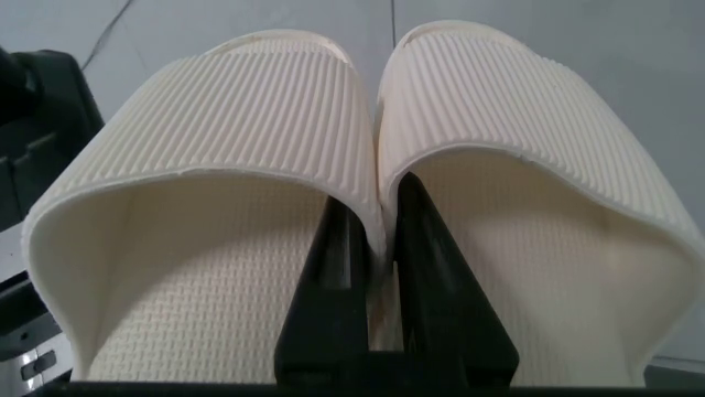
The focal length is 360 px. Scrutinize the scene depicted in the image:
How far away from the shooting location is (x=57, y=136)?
0.405 meters

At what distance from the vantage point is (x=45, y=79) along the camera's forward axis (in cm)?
41.7

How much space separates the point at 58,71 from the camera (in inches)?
16.89

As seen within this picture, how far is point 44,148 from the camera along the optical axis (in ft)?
1.308

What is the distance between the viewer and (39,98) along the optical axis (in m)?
0.404

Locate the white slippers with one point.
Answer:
(253, 121)

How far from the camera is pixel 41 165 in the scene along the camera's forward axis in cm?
39.5
